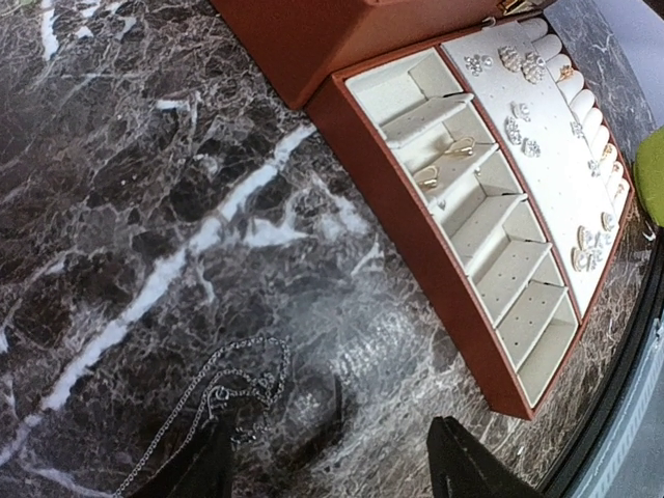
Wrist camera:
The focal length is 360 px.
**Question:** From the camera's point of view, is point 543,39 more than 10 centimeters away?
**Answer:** yes

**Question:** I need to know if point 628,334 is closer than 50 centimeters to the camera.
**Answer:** yes

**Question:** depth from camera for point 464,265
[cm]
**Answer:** Close to 11.4 centimeters.

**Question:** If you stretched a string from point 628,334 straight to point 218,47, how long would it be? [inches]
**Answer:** I get 13.6 inches.

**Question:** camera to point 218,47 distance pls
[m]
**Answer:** 0.112 meters.

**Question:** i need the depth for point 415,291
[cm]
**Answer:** Depth: 13.1 centimeters.

